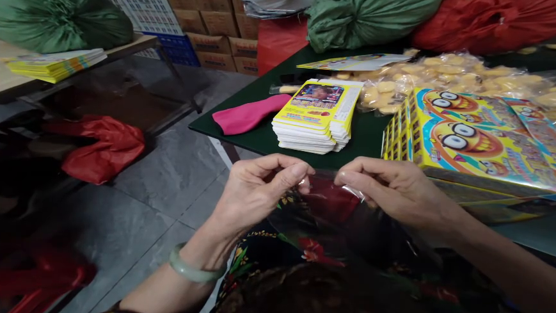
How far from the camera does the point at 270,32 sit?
118.3cm

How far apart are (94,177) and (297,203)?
128.8 cm

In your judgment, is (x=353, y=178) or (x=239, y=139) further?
(x=239, y=139)

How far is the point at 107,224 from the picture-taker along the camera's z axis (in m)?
1.195

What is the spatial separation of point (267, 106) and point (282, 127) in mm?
169

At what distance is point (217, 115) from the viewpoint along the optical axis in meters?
0.485

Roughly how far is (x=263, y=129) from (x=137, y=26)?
268.5 centimetres

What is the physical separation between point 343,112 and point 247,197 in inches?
11.27

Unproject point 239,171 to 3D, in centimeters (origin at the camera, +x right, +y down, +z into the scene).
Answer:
(-3.6, 1.8, 19.5)

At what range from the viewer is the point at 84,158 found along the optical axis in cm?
122.3

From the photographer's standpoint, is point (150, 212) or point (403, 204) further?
point (150, 212)

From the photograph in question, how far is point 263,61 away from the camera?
4.531 ft

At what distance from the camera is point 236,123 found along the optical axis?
1.485 feet

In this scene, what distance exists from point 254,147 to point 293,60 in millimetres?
524

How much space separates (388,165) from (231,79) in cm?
189.2

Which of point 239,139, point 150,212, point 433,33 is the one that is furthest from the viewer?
point 150,212

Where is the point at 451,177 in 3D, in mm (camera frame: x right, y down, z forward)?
(192, 30, 234)

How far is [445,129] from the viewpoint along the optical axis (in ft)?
0.813

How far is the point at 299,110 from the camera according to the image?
387 millimetres

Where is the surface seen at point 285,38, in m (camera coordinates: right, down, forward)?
(0.052, -0.998, 1.155)

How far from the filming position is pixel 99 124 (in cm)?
115.1

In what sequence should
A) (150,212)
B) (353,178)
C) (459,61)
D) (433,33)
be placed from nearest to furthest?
(353,178) → (459,61) → (433,33) → (150,212)
